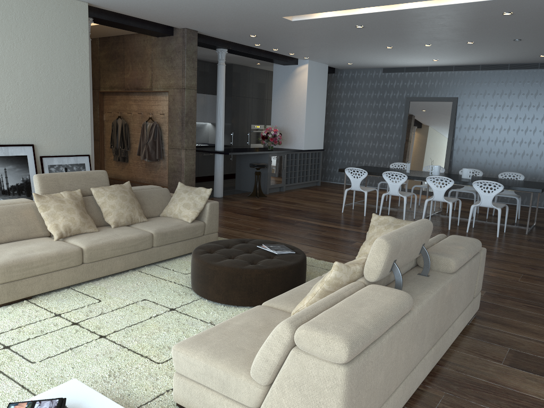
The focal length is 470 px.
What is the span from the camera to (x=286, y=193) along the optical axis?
10554 mm

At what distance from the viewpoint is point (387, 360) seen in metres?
2.21

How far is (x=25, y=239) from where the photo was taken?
4.28 metres

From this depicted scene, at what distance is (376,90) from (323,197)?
358 centimetres

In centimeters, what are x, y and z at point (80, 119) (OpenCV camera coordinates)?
(-259, -114, 638)

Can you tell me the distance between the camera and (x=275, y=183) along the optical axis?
10.5 meters

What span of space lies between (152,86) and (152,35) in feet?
2.80

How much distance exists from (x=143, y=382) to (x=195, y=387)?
509mm

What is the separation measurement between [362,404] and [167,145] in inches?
277

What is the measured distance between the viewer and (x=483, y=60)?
383 inches

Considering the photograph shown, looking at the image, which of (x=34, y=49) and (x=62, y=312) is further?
(x=34, y=49)

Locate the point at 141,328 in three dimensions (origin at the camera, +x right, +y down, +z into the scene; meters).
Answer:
(-0.94, 0.90, 3.41)

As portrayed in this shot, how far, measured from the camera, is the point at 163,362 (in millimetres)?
2954

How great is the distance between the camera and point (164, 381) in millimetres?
2738

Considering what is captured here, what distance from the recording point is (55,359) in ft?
9.63

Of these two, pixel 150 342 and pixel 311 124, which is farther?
pixel 311 124

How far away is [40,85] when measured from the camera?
19.3 feet

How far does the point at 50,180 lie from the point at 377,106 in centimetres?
900

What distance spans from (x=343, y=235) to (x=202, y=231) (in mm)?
2251

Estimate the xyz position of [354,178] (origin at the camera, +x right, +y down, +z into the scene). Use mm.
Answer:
(1444, -441, 8238)

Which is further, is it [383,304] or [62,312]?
[62,312]

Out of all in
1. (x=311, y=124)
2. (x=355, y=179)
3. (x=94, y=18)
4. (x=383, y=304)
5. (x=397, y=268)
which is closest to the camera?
(x=383, y=304)

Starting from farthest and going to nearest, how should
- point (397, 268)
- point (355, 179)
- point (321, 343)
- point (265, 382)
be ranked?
point (355, 179), point (397, 268), point (265, 382), point (321, 343)
